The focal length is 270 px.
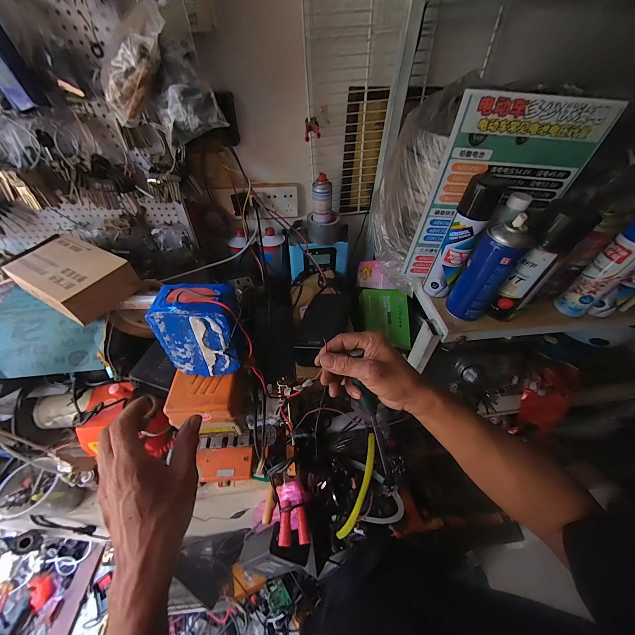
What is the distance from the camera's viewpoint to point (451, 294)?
1.620 ft

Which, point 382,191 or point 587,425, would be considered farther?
point 587,425

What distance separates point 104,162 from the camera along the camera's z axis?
524mm

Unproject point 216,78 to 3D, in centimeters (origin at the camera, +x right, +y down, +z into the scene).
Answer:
(-21.8, -51.9, 58.1)

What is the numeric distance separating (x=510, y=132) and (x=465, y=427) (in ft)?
1.321

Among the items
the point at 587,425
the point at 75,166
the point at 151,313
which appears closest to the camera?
the point at 151,313

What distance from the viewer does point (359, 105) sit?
0.638 meters

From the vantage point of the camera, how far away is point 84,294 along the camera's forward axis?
1.581 feet

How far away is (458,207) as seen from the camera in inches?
17.10

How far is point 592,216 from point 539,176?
0.101 metres

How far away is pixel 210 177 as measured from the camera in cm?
68.5

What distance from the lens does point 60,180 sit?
0.513 meters

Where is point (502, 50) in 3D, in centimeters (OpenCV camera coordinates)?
(40.3, -58.3, 58.5)

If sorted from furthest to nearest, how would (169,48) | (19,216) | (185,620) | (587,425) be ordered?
(587,425)
(185,620)
(19,216)
(169,48)

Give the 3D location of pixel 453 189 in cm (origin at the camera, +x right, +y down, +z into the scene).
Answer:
(21.3, -20.2, 42.2)

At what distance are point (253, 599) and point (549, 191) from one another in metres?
1.467

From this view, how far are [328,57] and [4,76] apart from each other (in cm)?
57.4

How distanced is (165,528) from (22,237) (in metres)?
0.788

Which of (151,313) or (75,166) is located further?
(75,166)

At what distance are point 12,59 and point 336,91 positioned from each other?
569mm

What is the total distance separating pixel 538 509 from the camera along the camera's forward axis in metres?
0.320

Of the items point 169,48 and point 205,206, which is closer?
point 169,48

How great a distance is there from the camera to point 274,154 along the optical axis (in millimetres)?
691
